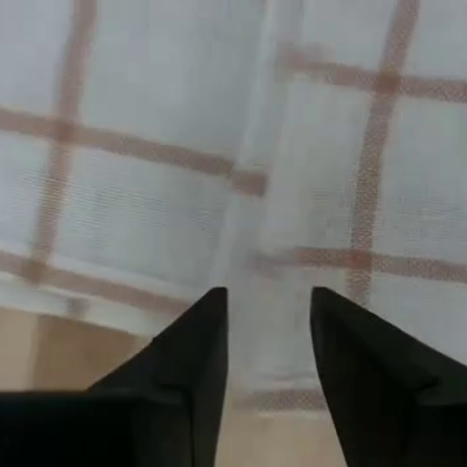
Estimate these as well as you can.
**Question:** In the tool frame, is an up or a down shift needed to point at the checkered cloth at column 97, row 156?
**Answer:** up

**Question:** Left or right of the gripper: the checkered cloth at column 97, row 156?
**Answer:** left

